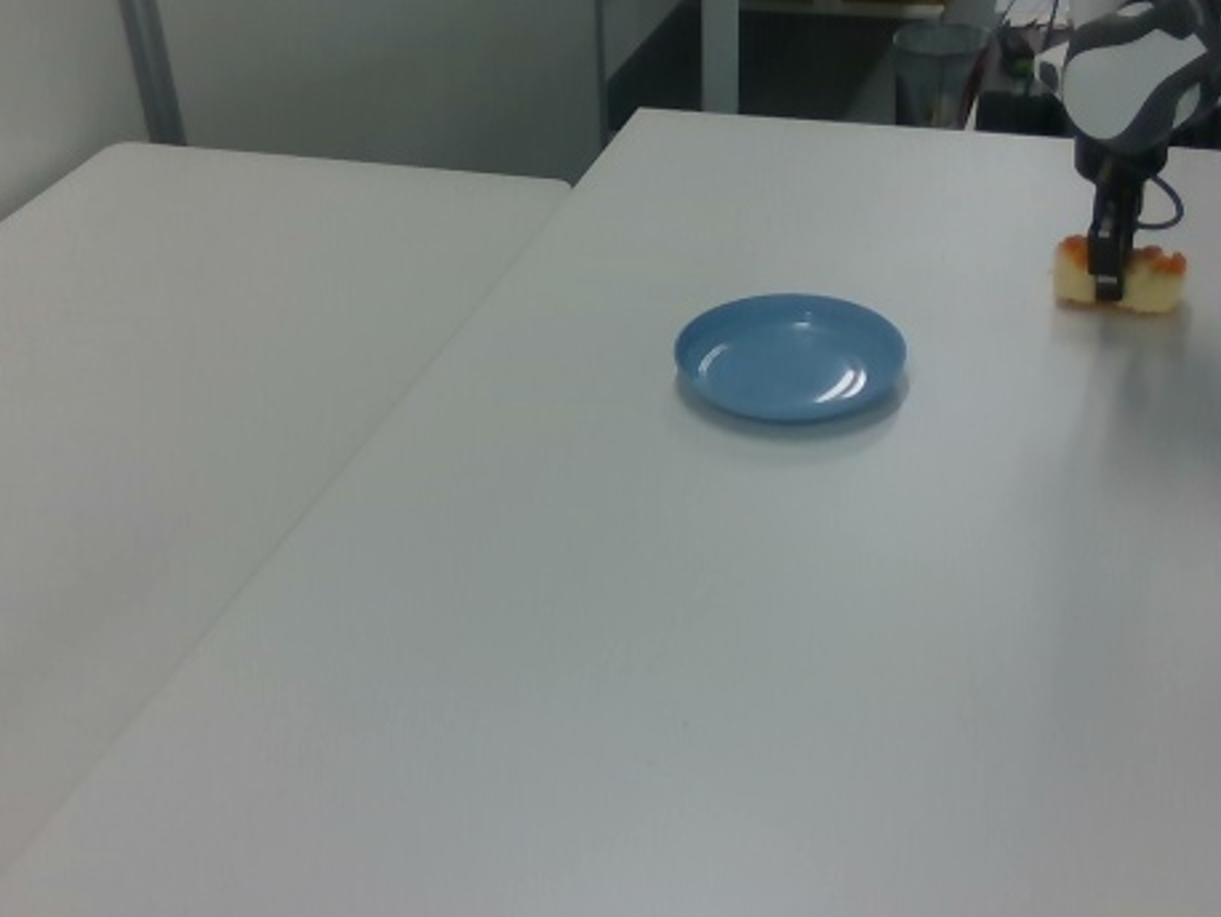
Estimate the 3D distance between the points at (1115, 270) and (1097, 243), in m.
0.04
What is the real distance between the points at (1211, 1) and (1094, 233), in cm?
31.2
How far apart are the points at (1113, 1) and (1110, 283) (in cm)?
27.6
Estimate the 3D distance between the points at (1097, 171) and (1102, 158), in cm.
1.4
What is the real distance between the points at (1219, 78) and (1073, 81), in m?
0.10
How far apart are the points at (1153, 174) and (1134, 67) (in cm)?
23.2
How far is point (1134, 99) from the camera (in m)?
1.16
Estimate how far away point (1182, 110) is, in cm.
116.7
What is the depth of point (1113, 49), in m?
1.15
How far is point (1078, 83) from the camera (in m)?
1.18
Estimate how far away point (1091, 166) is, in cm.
135.9
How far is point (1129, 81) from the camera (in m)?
1.15
